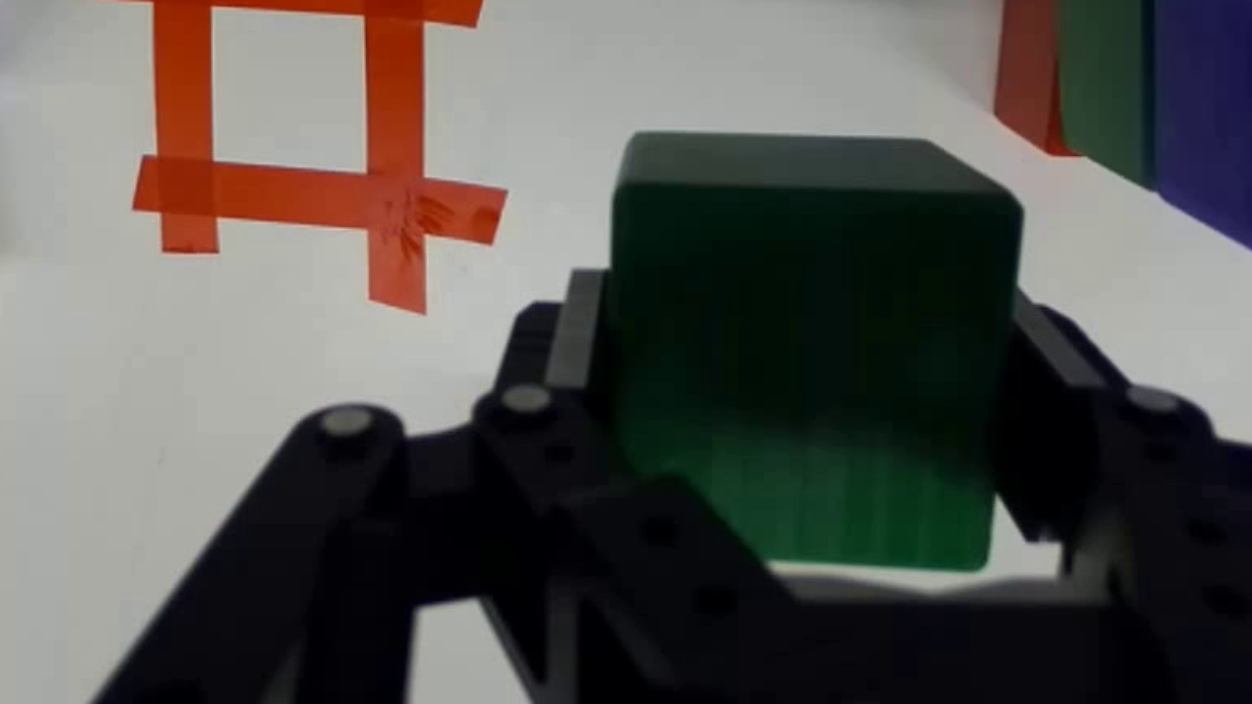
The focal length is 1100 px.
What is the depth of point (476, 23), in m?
0.326
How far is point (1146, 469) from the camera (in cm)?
10.8
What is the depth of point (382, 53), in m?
0.330
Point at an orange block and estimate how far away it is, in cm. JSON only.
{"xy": [1030, 99], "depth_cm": 28.4}
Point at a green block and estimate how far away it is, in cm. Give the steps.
Position in the image: (816, 252)
Endpoints: (612, 337), (1003, 358)
Apparent size = √((1003 − 612)² + (358 − 337)²) = 392 px
True size ≈ 5.0 cm
Depth = focal length × true size / apparent size = 1100 × 5.0 / 392 = 14.0 cm
